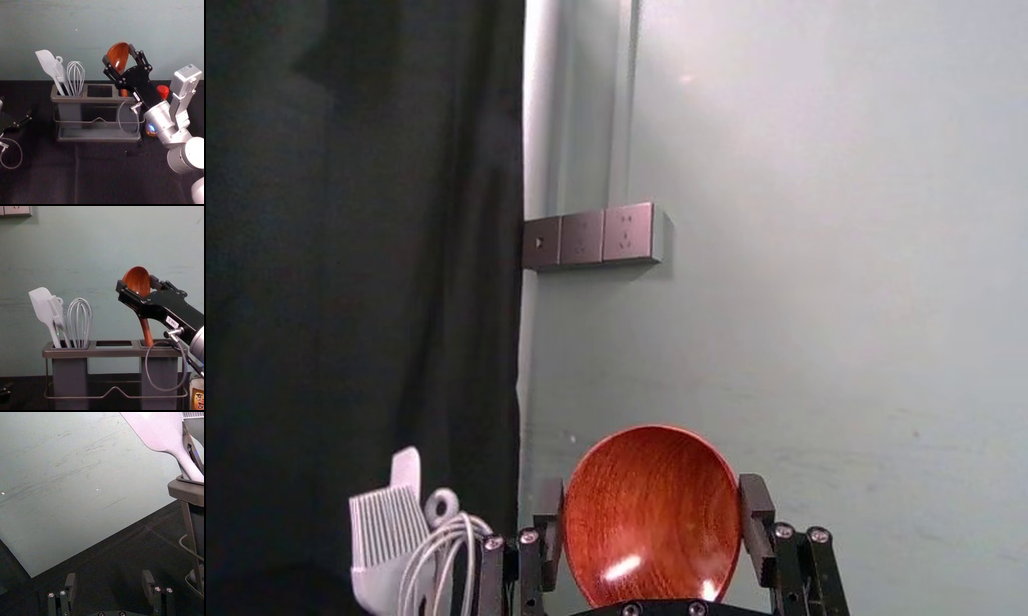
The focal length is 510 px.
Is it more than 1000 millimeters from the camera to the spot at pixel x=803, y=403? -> no
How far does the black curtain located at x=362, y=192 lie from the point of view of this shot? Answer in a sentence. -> From where the picture was taken, the black curtain located at x=362, y=192 is about 758 millimeters away.
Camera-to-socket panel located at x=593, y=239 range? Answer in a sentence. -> The socket panel located at x=593, y=239 lies at roughly 812 millimeters from the camera.
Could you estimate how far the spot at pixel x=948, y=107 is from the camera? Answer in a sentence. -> The spot at pixel x=948, y=107 is at a depth of 606 millimeters.
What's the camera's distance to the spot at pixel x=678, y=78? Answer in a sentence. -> From the lens, the spot at pixel x=678, y=78 is about 805 millimeters away.
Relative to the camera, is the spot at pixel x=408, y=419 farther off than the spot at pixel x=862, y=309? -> yes
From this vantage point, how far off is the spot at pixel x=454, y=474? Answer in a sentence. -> Seen from the camera, the spot at pixel x=454, y=474 lies at a depth of 840 millimeters.
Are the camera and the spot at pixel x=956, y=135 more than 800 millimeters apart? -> no
